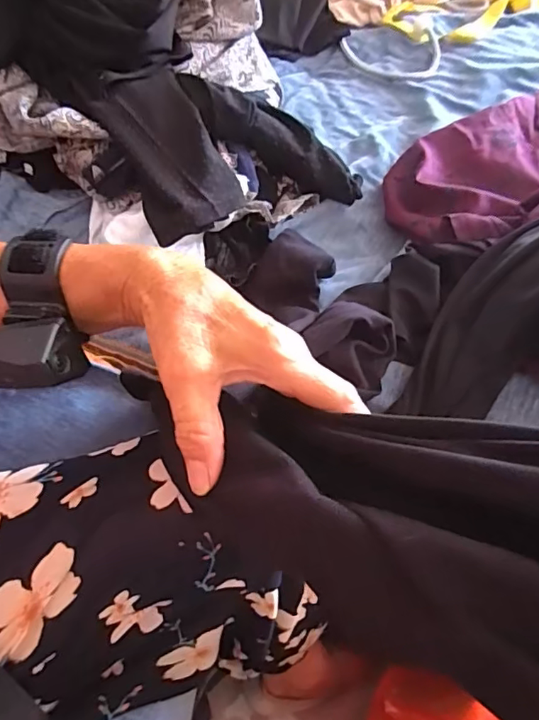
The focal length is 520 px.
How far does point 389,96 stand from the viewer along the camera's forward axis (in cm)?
69.6

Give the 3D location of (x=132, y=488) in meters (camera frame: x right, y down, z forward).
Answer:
(-0.080, 0.076, 0.305)

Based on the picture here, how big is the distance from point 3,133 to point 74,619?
49.4cm

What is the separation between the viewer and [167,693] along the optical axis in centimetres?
38.4

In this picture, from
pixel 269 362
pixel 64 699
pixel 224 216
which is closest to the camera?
pixel 269 362

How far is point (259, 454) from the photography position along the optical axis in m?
0.242

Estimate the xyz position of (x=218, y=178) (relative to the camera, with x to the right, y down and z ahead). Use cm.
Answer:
(-4.4, -15.8, 46.8)

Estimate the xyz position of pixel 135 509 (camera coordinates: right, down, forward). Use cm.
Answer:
(-7.7, 8.6, 29.8)

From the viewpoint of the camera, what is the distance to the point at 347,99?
706mm

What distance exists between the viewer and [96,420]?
43.3 centimetres

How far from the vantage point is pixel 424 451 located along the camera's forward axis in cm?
20.6

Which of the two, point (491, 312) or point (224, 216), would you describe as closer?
point (491, 312)

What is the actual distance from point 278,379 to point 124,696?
11.04 inches

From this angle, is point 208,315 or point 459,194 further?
point 459,194

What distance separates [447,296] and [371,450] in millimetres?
266

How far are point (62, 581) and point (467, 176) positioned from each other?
20.96 inches

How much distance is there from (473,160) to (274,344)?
1.421ft

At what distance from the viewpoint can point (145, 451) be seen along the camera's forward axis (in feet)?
1.060

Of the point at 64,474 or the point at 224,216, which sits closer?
the point at 64,474

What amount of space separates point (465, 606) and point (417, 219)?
0.435 m

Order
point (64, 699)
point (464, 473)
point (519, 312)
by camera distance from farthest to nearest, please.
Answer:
point (519, 312) > point (64, 699) > point (464, 473)

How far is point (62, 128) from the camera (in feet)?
1.656

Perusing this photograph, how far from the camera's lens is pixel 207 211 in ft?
1.488
